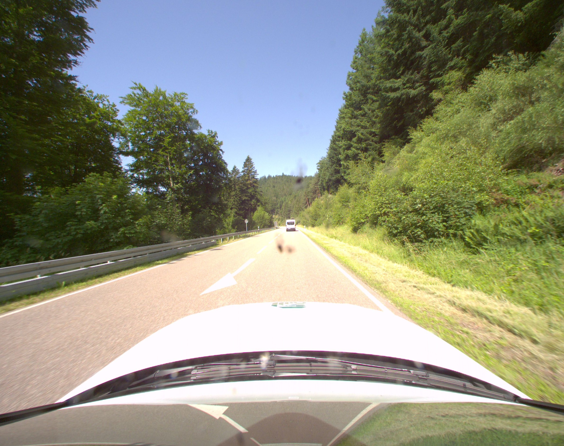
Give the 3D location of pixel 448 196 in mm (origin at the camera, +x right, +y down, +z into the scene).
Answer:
(6048, -936, 7850)

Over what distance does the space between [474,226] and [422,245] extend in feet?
5.40

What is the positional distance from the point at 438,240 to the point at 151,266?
10869mm

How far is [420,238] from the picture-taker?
26.7 ft

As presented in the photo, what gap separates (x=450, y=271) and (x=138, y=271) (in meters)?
9.68

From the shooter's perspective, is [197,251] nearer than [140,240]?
No

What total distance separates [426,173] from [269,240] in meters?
13.7

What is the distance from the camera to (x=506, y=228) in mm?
5827

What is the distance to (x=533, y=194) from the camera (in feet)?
22.1

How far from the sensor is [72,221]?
9.22 metres

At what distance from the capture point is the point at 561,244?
452 centimetres

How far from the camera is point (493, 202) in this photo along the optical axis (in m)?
7.52

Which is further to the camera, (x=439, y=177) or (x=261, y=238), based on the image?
(x=261, y=238)

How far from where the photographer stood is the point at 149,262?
8.99m

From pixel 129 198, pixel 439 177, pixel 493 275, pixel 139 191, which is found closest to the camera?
pixel 493 275

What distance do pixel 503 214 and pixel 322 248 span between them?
8.35 m

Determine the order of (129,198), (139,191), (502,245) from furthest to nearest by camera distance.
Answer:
(129,198), (139,191), (502,245)

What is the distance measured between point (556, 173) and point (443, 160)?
12.3 feet

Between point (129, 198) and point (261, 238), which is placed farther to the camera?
point (261, 238)

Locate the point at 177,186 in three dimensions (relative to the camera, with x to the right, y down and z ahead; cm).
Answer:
(-1594, -510, 3105)

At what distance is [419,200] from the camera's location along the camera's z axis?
28.9ft

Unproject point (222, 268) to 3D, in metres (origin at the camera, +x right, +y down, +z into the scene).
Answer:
(-2.32, 1.66, 7.67)

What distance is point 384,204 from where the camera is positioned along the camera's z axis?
46.9 ft
